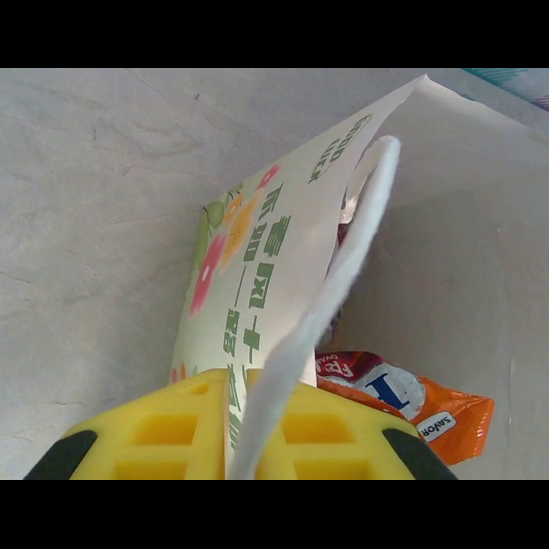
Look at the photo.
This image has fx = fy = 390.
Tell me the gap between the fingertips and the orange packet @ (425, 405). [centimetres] 14
